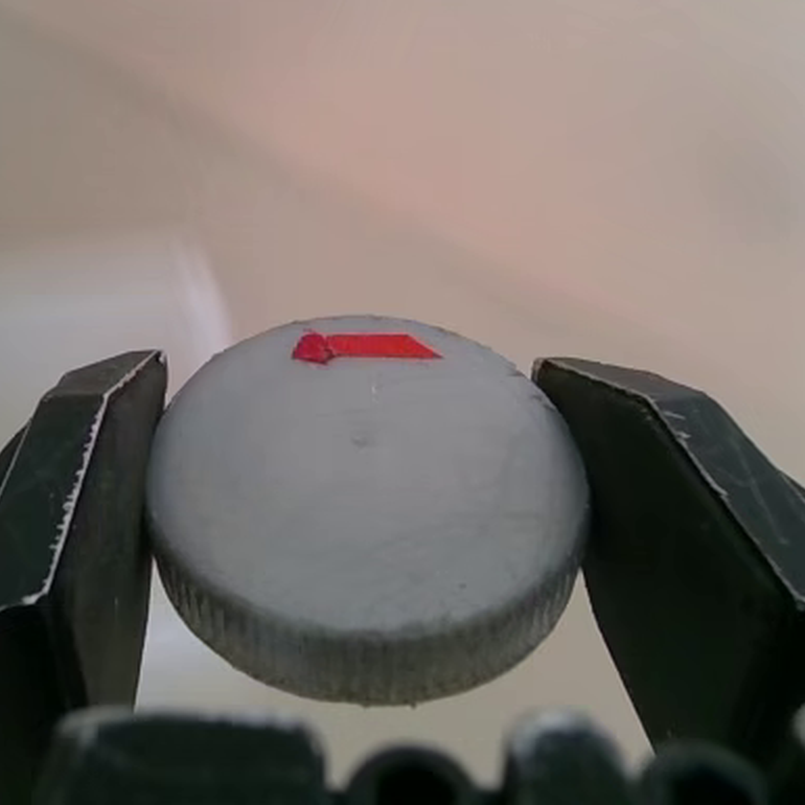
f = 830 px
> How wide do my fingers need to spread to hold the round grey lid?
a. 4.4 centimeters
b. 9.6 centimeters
a
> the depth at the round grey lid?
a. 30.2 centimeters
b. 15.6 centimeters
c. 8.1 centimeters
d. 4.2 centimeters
c
